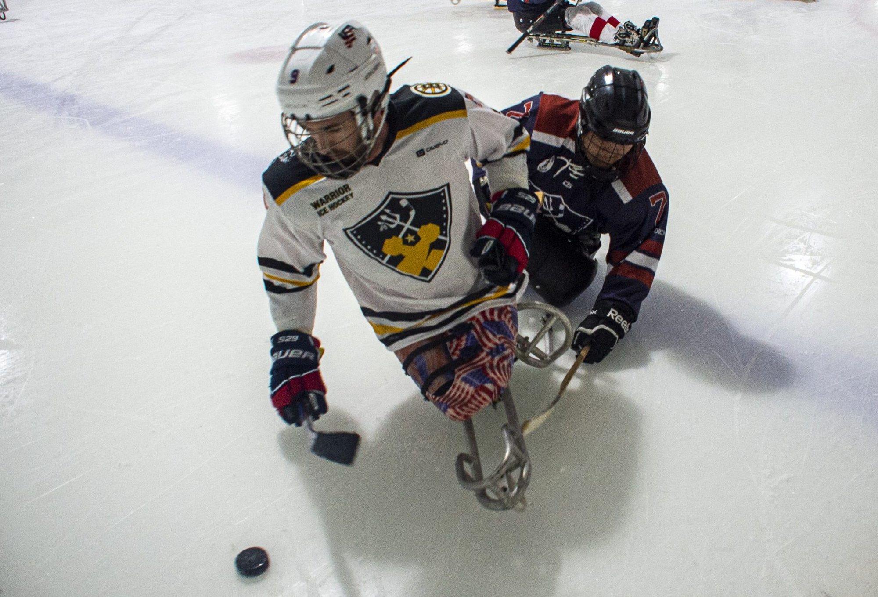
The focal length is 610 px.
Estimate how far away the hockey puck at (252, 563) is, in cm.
142.7
